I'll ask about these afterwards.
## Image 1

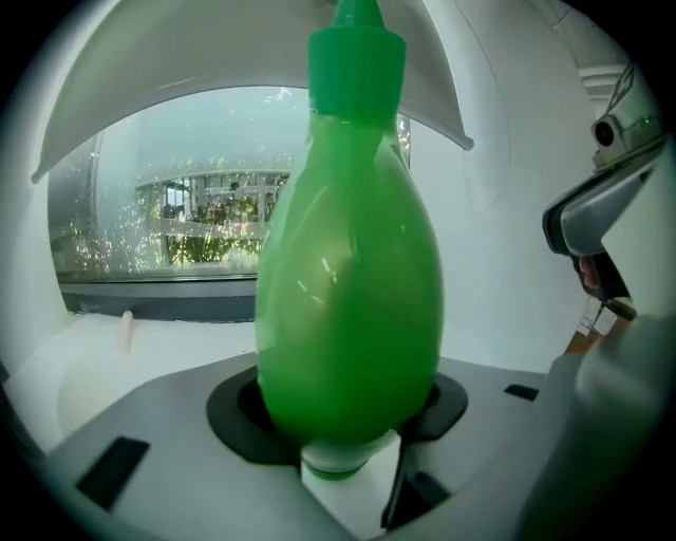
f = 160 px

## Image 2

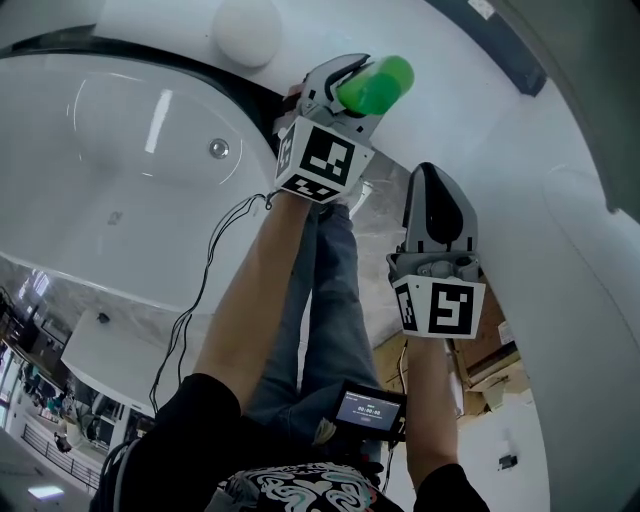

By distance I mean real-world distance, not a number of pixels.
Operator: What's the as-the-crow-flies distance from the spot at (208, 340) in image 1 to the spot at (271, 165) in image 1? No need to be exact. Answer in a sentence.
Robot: The segment joining the spot at (208, 340) in image 1 and the spot at (271, 165) in image 1 has a length of 44cm.
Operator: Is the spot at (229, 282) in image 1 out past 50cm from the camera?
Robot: no
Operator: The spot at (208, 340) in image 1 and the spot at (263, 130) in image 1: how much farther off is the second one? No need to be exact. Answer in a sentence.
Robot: Along the optical axis, the spot at (263, 130) in image 1 is offset behind the spot at (208, 340) in image 1 by 15cm.
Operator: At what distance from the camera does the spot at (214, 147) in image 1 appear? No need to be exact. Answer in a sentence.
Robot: The spot at (214, 147) in image 1 has a depth from the camera of 32cm.
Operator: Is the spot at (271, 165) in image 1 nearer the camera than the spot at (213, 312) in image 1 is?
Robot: no
